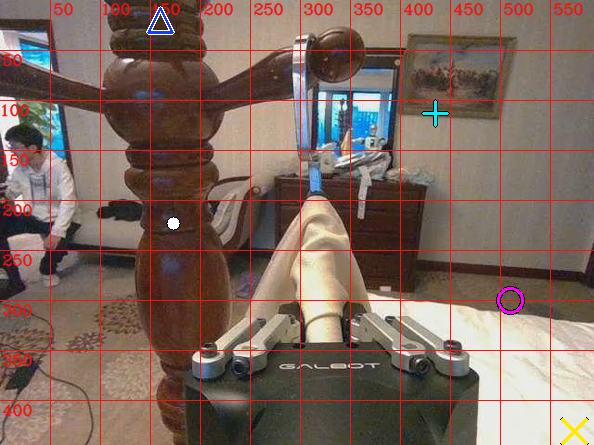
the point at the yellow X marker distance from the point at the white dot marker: 1.13 metres
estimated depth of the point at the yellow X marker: 0.91 metres
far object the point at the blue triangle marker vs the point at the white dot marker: the point at the white dot marker
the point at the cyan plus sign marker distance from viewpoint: 3.09 metres
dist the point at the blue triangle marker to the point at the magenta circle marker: 3.31 metres
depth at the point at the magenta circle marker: 2.93 metres
